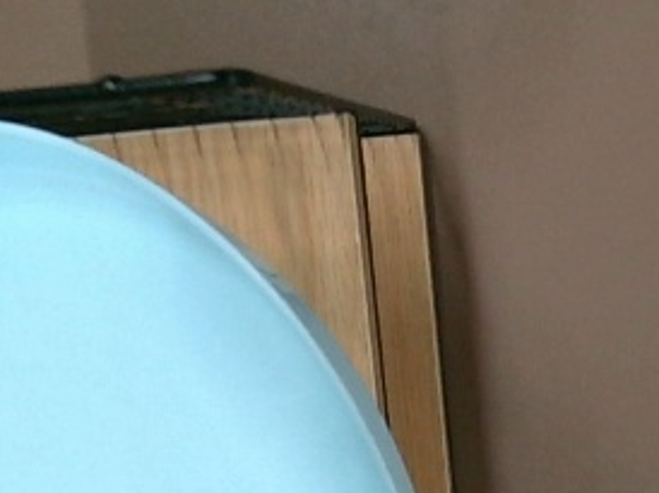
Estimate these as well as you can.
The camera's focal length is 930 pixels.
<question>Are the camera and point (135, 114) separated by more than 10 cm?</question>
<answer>yes</answer>
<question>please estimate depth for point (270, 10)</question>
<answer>Looks like 45.2 cm.</answer>
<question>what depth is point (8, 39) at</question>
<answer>48.3 cm, roughly.</answer>
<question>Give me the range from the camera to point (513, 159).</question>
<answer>43.2 cm from the camera.</answer>
